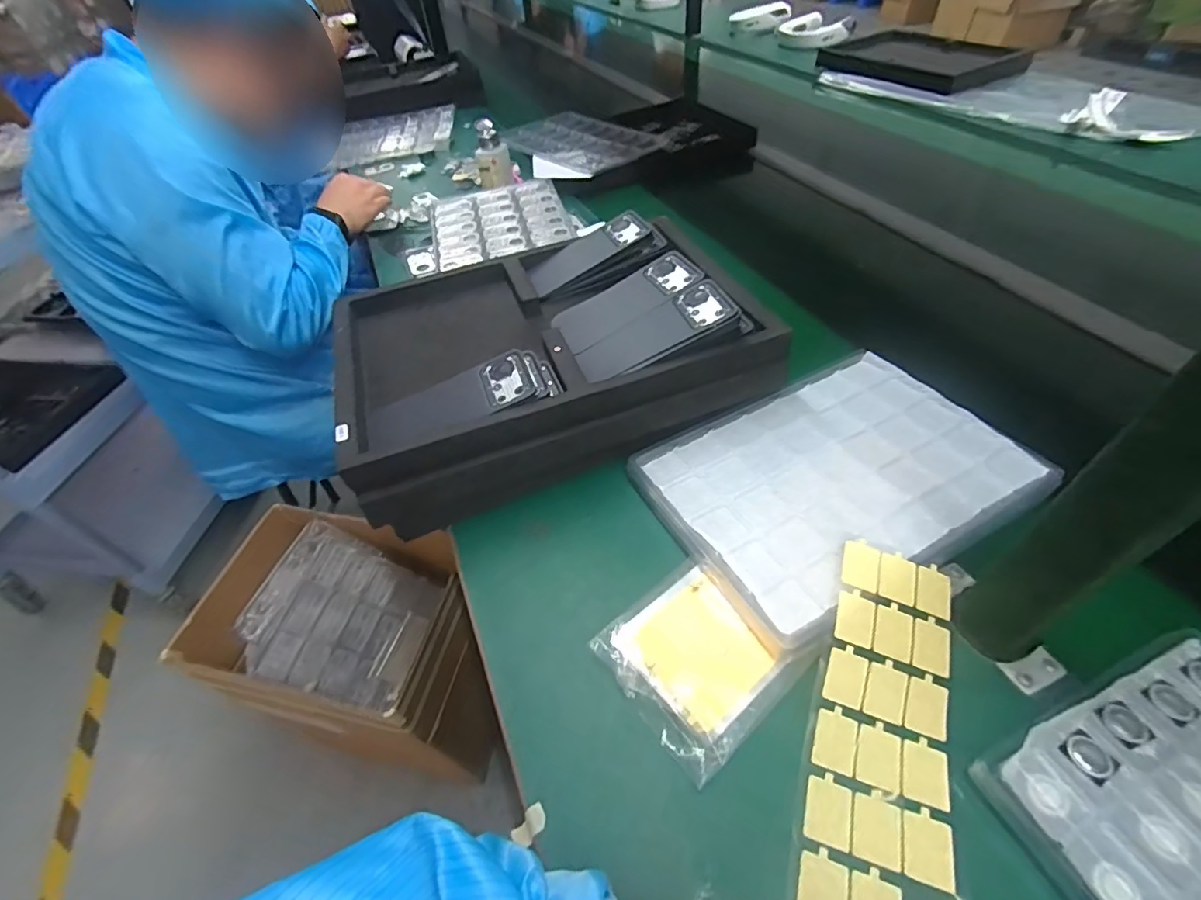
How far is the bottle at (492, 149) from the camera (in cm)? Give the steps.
Opposite edges: (483, 117), (499, 187)
True size ≈ 13.5 cm
Size in the image = √((499 − 483)² + (187 − 117)²) = 72 px
Focal length ≈ 520 px
Distance from the camera = focal length × true size / size in the image = 520 × 13.5 / 72 = 97.5 cm
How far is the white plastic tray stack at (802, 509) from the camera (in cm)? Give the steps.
Opposite edges: (630, 462), (1059, 481)
True size ≈ 40.2 cm
Size in the image = √((1059 − 630)² + (481 − 462)²) = 429 px
Distance from the camera = focal length × true size / size in the image = 520 × 40.2 / 429 = 48.7 cm
